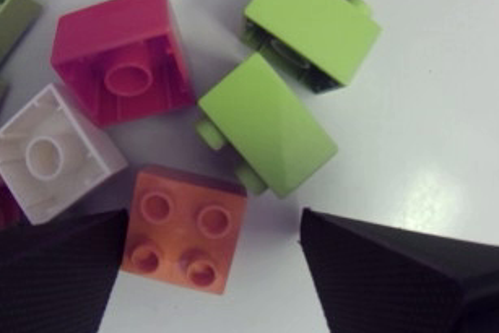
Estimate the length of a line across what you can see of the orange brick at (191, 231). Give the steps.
Physical span ~ 3.2 cm
Endpoints: (128, 215), (237, 243)
Span in the image = sqrt((237 - 128)**2 + (243 - 215)**2) = 113 px
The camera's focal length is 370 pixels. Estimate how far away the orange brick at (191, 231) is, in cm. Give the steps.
Distance from the camera = focal length * physical span / span in the image = 370 * 3.2 / 113 = 10.5 cm
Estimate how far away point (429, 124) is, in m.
0.116
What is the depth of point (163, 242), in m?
0.101
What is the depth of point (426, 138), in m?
0.116
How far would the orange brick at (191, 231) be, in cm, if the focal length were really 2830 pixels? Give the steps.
Distance from the camera = focal length * physical span / span in the image = 2830 * 3.2 / 113 = 80.1 cm
